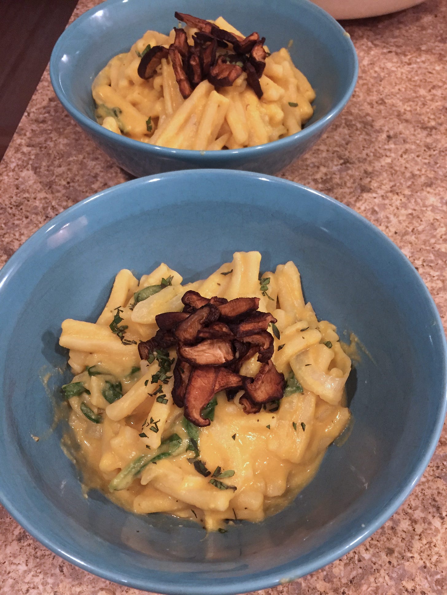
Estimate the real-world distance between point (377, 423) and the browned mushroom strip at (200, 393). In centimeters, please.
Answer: approx. 7.2cm
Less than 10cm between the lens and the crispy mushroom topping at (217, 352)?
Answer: no
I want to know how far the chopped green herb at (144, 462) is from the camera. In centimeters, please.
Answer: approx. 28.4cm
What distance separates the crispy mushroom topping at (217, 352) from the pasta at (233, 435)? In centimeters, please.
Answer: approx. 3.3cm
